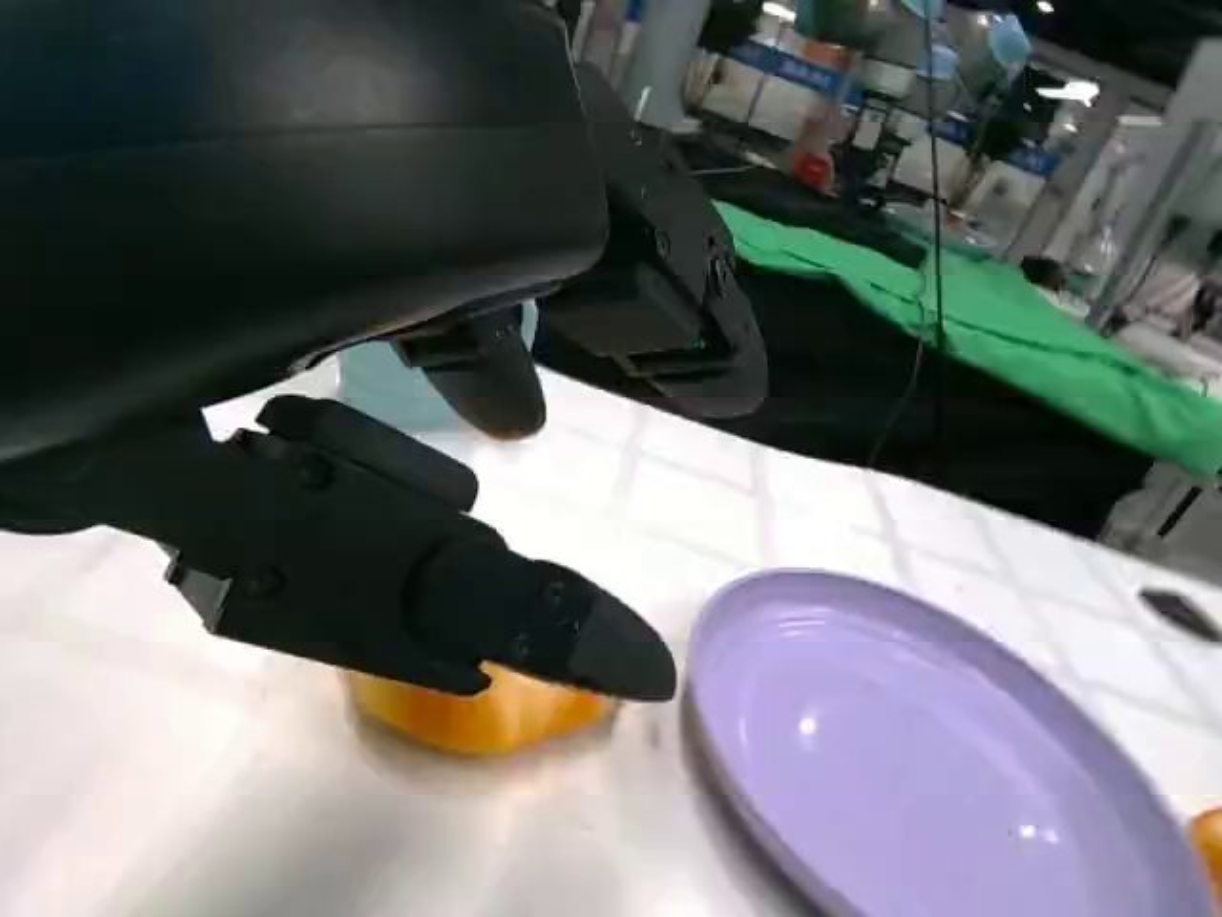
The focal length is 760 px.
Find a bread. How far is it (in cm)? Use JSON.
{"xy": [478, 713], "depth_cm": 23.7}
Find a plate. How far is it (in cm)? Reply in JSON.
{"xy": [917, 763], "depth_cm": 30.8}
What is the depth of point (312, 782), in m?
0.22
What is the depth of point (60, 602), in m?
0.24
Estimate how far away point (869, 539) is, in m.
0.49
